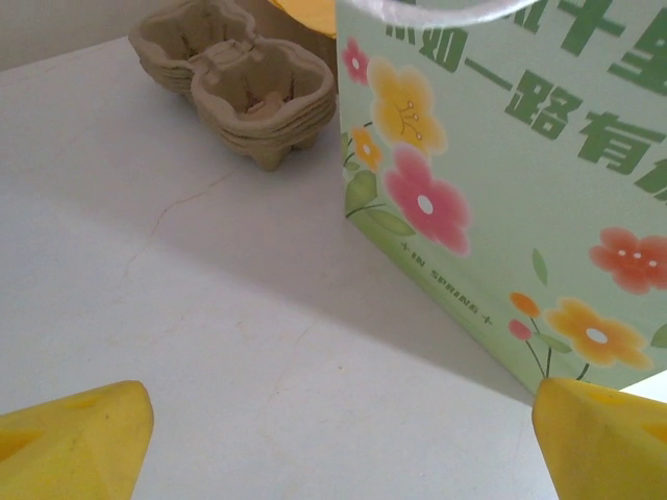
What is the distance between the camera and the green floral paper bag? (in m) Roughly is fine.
0.16 metres
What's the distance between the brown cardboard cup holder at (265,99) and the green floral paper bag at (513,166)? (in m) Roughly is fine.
0.28 metres
